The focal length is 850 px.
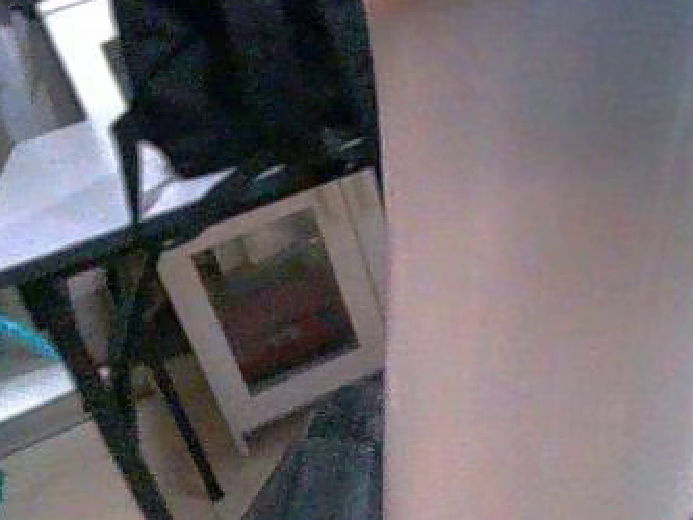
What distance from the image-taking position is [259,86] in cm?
66.9

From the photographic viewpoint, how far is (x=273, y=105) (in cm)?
67.8

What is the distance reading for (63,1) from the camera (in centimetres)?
124.3

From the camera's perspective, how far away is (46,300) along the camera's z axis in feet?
2.515

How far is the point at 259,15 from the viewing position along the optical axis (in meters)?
0.635

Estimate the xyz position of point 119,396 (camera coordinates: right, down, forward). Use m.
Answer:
(-0.239, 0.146, 0.908)

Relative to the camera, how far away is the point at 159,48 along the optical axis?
2.453 ft

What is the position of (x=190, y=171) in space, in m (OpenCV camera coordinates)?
(-0.139, -0.078, 0.789)

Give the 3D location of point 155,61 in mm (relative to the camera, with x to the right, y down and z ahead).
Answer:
(-161, -167, 754)

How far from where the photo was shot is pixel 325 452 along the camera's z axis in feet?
0.223

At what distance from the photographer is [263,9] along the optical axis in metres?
0.633

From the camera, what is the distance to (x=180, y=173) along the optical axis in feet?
2.606
